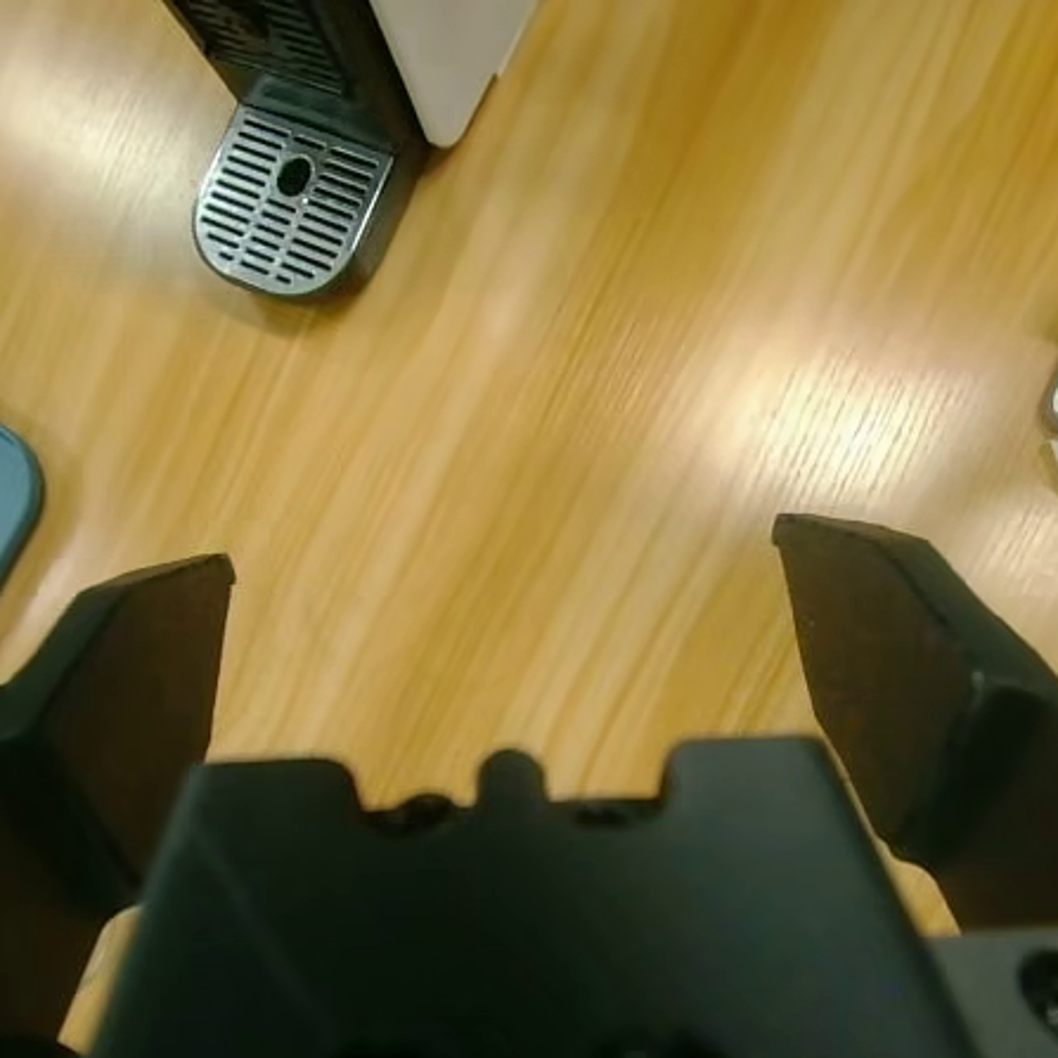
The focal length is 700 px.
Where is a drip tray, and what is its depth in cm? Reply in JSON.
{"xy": [289, 209], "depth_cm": 31.2}
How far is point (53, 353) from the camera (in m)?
0.358
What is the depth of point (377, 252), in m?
0.320
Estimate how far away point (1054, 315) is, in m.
0.279
